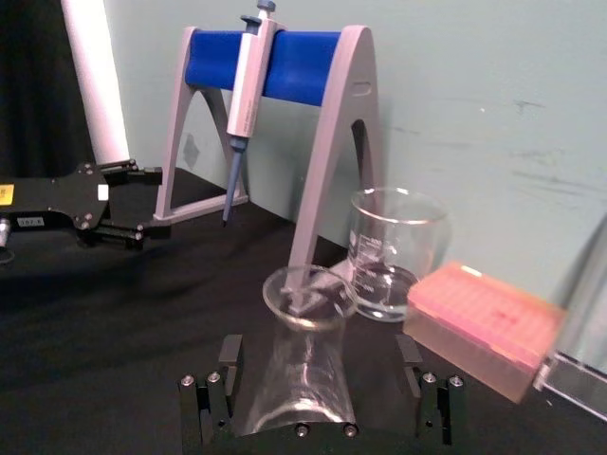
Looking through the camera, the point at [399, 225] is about 0.338 meters away.
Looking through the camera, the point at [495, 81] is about 0.339 meters away.
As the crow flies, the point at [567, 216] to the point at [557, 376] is 0.142 meters.
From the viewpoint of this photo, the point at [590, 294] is 0.329 meters away.
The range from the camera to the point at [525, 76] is 0.320 meters.
